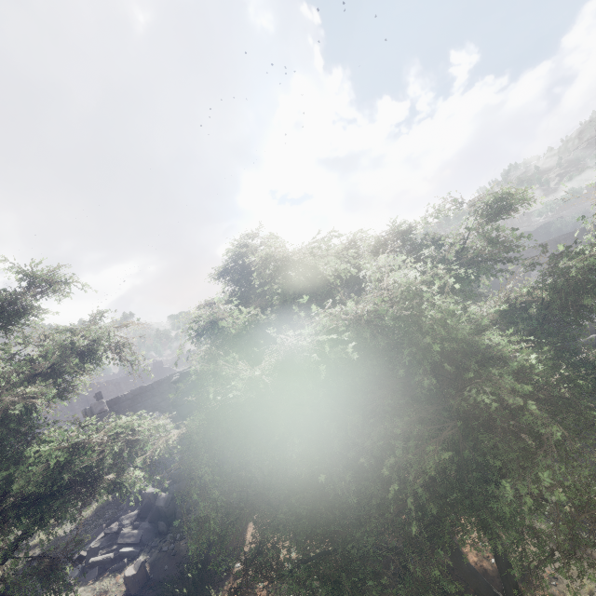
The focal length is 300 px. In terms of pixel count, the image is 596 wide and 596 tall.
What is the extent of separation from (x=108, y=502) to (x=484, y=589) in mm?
15267

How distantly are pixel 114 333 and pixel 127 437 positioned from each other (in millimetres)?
3116

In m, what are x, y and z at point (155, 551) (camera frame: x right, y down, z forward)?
(-4.50, 8.00, 9.39)

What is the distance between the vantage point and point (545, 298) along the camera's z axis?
407 cm

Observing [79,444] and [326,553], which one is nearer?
[326,553]

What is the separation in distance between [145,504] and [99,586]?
103 inches

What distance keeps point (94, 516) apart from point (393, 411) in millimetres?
15507

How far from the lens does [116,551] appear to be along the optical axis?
379 inches

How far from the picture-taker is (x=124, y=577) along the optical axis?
812 centimetres

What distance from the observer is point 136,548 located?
31.4ft

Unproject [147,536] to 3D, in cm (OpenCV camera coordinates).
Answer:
(-505, 802, 1001)

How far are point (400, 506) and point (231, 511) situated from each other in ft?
9.74

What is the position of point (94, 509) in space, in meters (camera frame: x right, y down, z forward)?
(-9.15, 9.53, 13.41)

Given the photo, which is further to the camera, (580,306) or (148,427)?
(148,427)

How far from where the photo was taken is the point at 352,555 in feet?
12.5

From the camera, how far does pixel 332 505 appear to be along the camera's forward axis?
4770 millimetres

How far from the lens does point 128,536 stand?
9.93 metres

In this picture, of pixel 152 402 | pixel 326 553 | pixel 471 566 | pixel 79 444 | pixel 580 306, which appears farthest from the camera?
pixel 152 402

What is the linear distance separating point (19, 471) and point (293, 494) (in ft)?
13.1

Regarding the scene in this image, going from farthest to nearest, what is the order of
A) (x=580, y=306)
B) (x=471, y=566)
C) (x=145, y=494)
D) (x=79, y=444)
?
(x=145, y=494), (x=471, y=566), (x=79, y=444), (x=580, y=306)

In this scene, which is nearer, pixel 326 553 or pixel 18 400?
pixel 326 553

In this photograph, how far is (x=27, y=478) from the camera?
13.2 feet

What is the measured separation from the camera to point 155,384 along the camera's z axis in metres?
16.8
